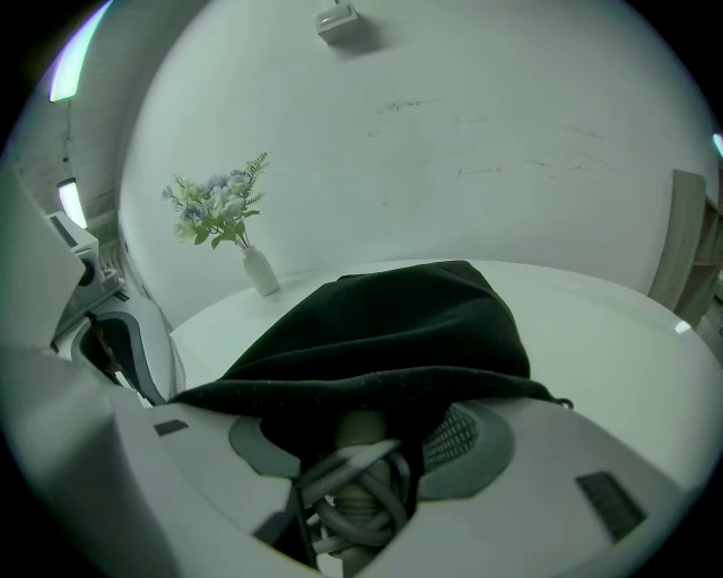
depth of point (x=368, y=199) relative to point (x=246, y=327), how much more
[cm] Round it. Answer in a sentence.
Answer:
Compared with point (x=246, y=327), point (x=368, y=199) is farther from the lens by 5 centimeters.
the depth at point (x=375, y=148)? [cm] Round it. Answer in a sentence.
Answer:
Point (x=375, y=148) has a depth from the camera of 29 centimeters.
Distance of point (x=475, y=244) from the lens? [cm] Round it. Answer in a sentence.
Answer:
From the lens, point (x=475, y=244) is about 33 centimeters away.
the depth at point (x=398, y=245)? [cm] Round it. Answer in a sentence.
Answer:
Measured from the camera, point (x=398, y=245) is 38 centimeters away.
